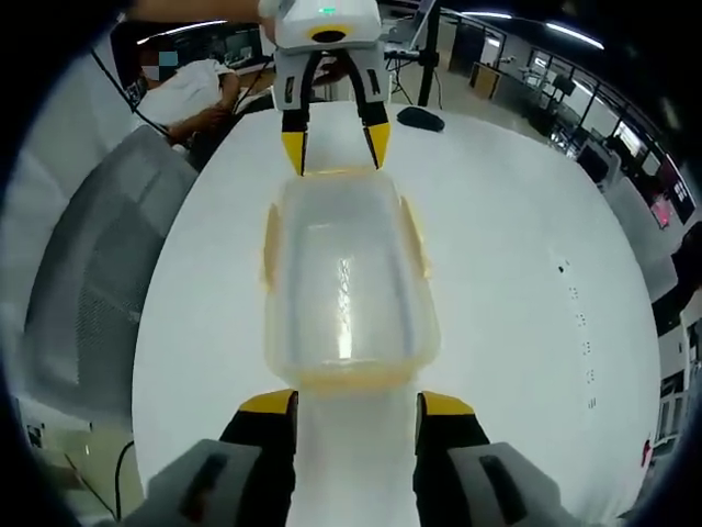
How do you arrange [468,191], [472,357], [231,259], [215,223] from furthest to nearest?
[468,191], [215,223], [231,259], [472,357]

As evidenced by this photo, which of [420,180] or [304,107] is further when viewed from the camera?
[420,180]

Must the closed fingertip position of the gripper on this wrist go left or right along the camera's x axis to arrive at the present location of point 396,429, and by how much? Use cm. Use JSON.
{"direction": "right", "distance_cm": 2.7}

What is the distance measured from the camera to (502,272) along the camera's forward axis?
0.240 meters

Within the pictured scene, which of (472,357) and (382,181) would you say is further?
(382,181)

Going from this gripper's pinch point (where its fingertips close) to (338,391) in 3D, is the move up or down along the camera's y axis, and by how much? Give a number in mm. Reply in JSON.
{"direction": "down", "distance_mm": 39}

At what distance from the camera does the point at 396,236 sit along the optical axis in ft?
0.844

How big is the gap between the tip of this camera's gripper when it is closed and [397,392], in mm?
75

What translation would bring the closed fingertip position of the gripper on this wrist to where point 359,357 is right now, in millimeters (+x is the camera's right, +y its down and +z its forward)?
(-6, 11, 70)

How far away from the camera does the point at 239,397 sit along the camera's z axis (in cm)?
17.6

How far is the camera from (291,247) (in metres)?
0.248

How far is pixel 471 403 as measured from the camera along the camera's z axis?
0.176m

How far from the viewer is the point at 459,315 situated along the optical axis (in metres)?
0.215

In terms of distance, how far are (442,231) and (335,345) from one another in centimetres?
18.4

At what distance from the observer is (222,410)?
0.168m

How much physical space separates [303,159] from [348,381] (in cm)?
21.1

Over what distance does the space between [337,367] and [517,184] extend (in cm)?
43.7

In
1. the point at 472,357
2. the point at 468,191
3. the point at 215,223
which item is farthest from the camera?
the point at 468,191

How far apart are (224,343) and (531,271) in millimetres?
377

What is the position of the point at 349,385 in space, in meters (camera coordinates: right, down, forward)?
(-0.003, 0.090, 0.186)

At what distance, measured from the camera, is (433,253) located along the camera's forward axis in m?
0.249

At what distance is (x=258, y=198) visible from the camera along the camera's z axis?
28.6cm

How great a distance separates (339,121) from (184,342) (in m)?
0.474

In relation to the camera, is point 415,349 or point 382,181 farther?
point 382,181

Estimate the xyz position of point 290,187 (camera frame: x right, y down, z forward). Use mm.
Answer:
(-87, -132, 293)

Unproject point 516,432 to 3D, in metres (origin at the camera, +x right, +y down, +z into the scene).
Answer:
(0.170, 0.156, 0.157)

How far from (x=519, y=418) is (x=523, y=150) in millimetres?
612
